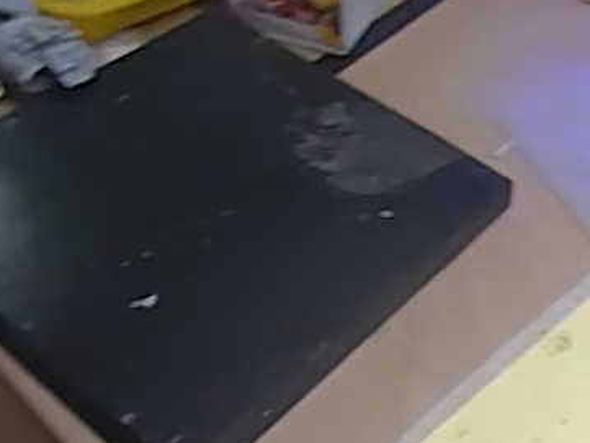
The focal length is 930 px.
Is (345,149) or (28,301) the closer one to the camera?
(28,301)

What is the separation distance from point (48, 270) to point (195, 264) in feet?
0.284

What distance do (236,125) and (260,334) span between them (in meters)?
0.172

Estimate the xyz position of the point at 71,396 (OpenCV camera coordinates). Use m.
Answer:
(-0.120, 0.095, 0.523)

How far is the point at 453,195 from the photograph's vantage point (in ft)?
2.021

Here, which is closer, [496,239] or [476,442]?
[476,442]

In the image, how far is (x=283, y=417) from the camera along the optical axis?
511 mm

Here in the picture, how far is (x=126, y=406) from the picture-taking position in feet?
1.632

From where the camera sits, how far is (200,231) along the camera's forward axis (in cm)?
58.5

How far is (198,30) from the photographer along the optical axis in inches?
28.38

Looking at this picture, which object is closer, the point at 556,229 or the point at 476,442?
the point at 476,442

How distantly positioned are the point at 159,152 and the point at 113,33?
0.465 feet

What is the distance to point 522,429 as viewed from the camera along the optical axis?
1.680 ft

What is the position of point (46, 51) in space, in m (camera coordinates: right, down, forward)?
(-0.169, -0.117, 0.672)

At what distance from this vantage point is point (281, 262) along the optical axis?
1.869 feet

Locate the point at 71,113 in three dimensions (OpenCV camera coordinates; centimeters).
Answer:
(-15.4, -7.5, 67.6)

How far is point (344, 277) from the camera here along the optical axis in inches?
22.27

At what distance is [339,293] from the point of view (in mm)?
557

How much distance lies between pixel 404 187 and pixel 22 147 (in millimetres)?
262

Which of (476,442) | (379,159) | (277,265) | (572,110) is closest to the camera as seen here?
(476,442)

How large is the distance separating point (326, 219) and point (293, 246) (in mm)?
32

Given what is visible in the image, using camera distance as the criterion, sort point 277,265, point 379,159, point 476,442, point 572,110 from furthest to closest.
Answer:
point 572,110 > point 379,159 > point 277,265 > point 476,442

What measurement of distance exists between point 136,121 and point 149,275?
13.7cm
